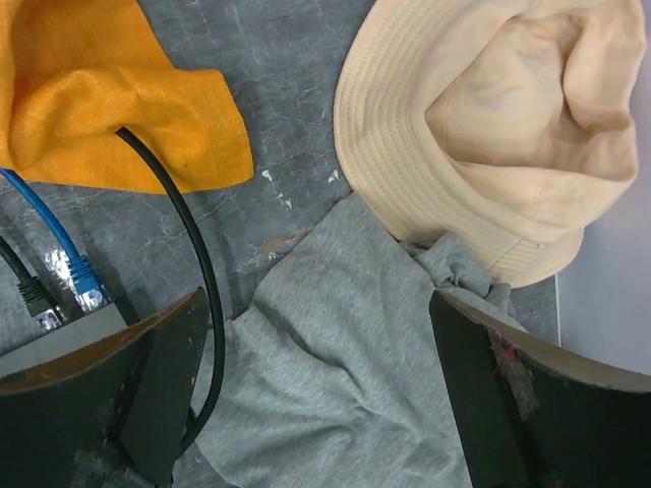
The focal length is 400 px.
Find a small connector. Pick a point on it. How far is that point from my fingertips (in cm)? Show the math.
Where the fingertips would meet: at (318, 300), depth ≈ 14.9 cm
Small connector: at (44, 309), depth ≈ 24.0 cm
Ahead = object depth − fingertip depth = 24.0 − 14.9 = 9.1 cm
Right of the fingertips ≈ -16.8 cm
Down from the fingertips ≈ 1.9 cm
Total distance = √(ahead² + right² + down²) = √(9.1² + (-16.8)² + 1.9²) = 19.2 cm
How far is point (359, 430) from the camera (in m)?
0.29
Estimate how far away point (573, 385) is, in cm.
6.6
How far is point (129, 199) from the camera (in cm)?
26.0
